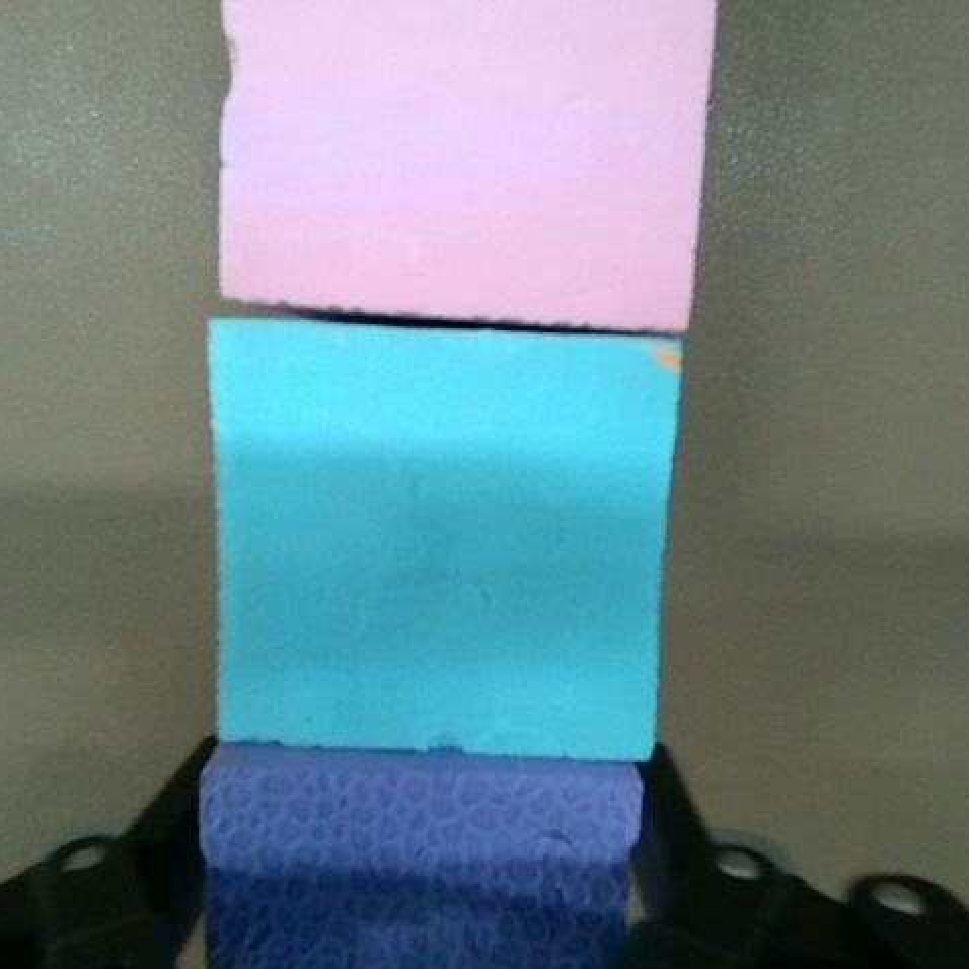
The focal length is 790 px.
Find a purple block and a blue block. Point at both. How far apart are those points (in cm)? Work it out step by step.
Purple block: at (353, 860), depth ≈ 10.7 cm
Blue block: at (444, 497), depth ≈ 10.4 cm
Offset in the image plane ≈ 5.1 cm
Depth offset = 10.7 − 10.4 = 0.3 cm
Total distance = √(offset in the image plane² + depth offset²) = √(5.1² + 0.3²) = 5.1 cm
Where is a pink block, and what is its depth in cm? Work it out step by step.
Position in the image: (475, 161)
Opposite edges: (224, 160), (702, 166)
Span in pixels = √((702 − 224)² + (166 − 160)²) = 478 px
Actual span ≈ 5.8 cm
Distance from the camera = focal length × actual span / span in pixels = 790 × 5.8 / 478 = 9.6 cm
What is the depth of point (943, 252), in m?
0.153
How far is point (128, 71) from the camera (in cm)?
14.8
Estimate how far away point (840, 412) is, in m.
0.158
